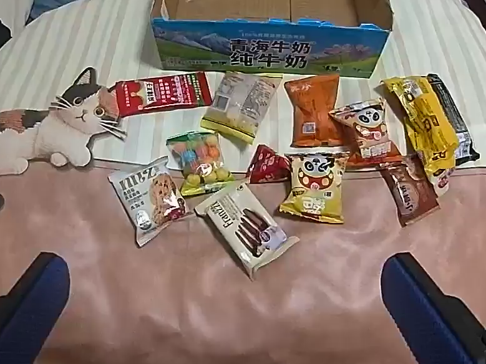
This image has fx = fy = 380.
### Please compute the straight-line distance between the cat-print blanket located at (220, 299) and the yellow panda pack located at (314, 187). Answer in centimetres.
20.3

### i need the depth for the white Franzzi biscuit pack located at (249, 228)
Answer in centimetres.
50.5

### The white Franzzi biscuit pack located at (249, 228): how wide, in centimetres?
7.5

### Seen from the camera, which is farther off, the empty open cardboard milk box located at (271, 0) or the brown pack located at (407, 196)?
empty open cardboard milk box

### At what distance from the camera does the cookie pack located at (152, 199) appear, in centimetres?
51.5

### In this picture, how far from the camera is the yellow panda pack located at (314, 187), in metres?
0.532

